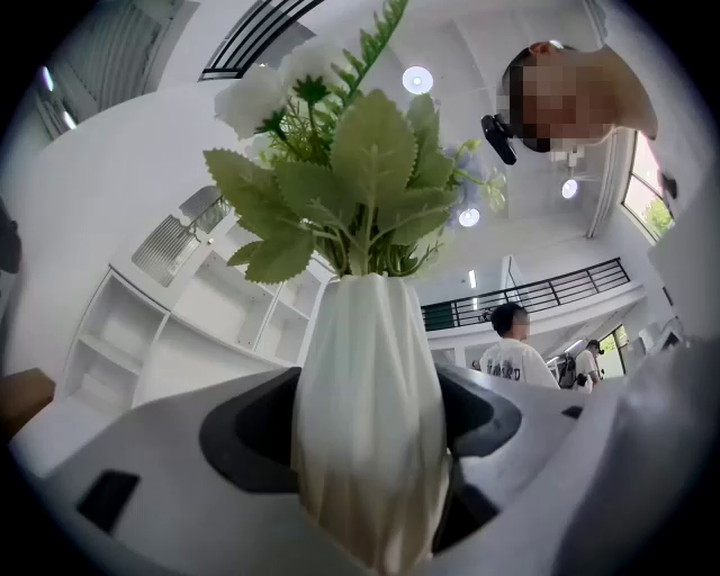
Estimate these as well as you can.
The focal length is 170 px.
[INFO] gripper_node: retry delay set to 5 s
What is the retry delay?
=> 5 s
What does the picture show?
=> A fisheye view of a white ribbed vase with green leaves and white flowers, close to a gripper in a bright white room.
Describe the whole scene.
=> A white vase of flowers and leaves fills the middle of a fisheye view, with dark gripper parts around it. Behind it are empty white shelves, round ceiling lights and an upper level with black railings. A person with a pixelated face leans in at the upper right, and other people in white shirts are farther back.
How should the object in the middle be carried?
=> Upright, gripped gently around its body
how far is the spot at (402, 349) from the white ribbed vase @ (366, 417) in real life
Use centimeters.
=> 3.7 centimetres.
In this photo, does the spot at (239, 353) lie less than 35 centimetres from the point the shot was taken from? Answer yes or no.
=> No.
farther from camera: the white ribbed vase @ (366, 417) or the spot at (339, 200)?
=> The spot at (339, 200).
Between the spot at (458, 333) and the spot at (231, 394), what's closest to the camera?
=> The spot at (231, 394).
